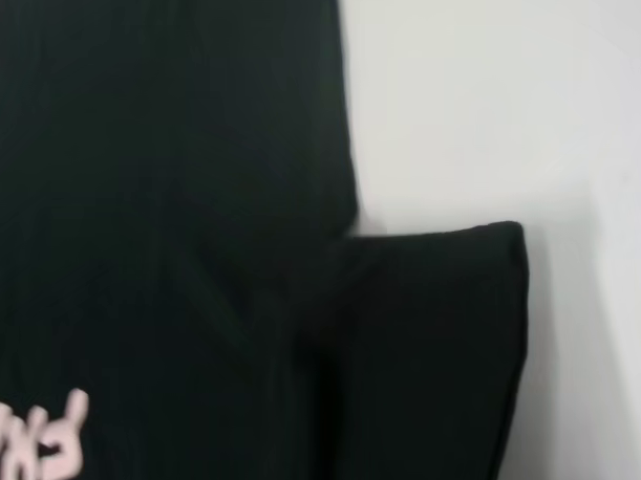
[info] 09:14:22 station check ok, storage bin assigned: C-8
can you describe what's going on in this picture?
a dark piece of fabric, probably a garment, lies against a plain whitish surface. part of it juts out to the right, and there's a bit of pale pinkish print in the bottom left corner. the view is close up and rather blurry.

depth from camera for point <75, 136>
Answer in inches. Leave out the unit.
17.8

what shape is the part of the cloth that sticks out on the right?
a roughly rectangular flap

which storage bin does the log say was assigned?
C-8

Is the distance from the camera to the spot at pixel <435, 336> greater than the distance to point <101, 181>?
nope

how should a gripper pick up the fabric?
pinch an edge gently and lift slowly

